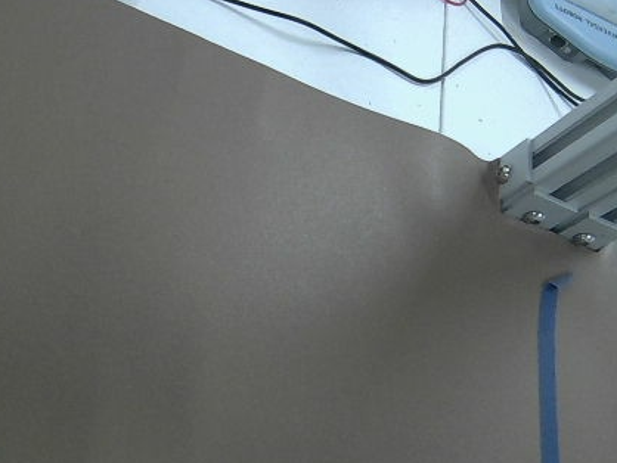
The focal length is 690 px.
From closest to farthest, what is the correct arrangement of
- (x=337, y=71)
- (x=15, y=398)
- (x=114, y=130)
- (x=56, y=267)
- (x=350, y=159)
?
(x=15, y=398) < (x=56, y=267) < (x=114, y=130) < (x=350, y=159) < (x=337, y=71)

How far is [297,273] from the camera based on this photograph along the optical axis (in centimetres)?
27.7

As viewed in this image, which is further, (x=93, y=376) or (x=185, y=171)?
(x=185, y=171)

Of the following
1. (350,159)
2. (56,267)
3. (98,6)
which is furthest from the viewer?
(350,159)

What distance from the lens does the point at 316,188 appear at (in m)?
0.299

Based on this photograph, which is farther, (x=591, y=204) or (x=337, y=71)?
(x=337, y=71)

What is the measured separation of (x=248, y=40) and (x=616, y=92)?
25.6 centimetres

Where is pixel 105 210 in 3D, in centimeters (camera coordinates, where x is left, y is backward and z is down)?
(7.5, -25.0, -0.8)

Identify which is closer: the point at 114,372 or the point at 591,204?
the point at 114,372

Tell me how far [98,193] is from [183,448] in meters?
0.097

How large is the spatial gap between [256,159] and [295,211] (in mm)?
28

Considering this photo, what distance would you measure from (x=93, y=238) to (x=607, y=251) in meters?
0.268

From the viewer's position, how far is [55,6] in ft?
0.911

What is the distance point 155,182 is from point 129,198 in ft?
0.044

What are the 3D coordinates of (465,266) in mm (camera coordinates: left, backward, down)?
(-73, -320, 16)

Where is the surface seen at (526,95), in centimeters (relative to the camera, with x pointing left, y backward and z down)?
(-18.4, -58.8, -11.6)

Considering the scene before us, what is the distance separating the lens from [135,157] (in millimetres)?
265

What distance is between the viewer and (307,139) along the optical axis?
1.013 ft

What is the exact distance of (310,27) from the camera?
50.1cm

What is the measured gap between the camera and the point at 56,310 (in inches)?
8.95

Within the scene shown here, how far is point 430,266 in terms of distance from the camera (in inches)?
12.21

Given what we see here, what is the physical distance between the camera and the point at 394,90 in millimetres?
516

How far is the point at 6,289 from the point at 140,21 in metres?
0.133
